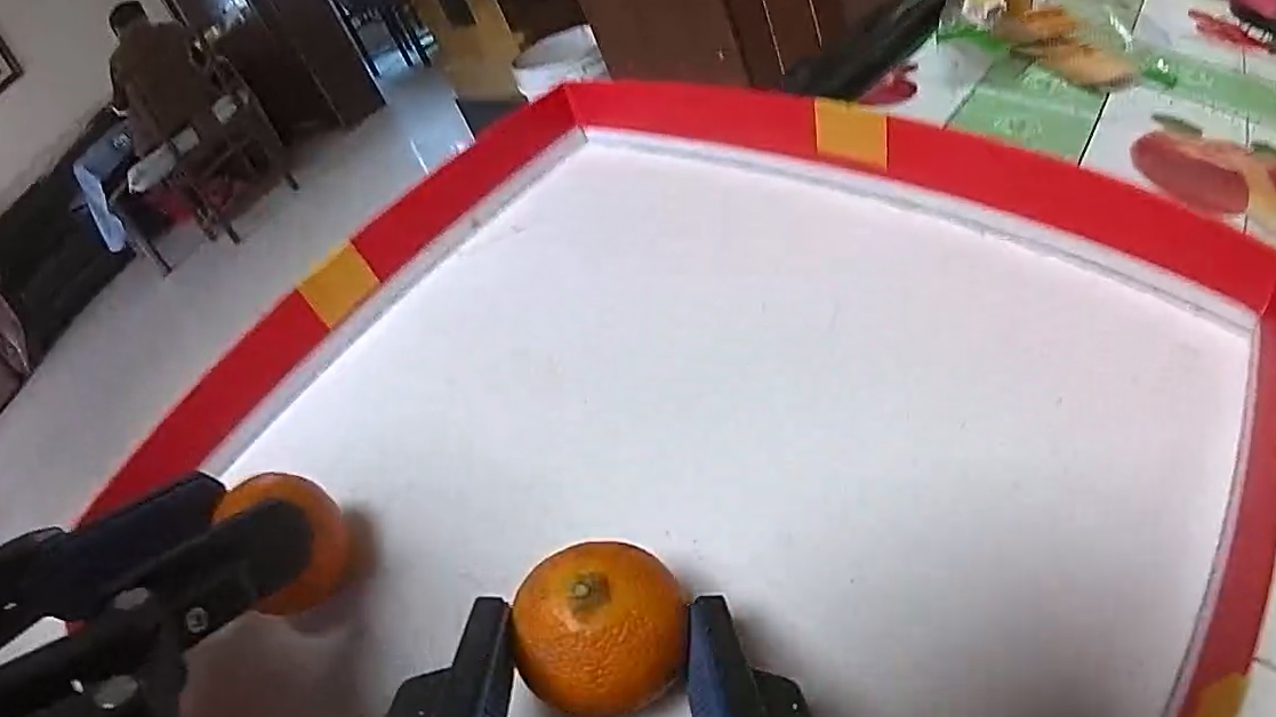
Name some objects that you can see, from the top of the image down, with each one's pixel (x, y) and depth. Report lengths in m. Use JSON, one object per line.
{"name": "white bucket", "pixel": [572, 54], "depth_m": 1.660}
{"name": "wooden chair", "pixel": [235, 139], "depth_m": 2.656}

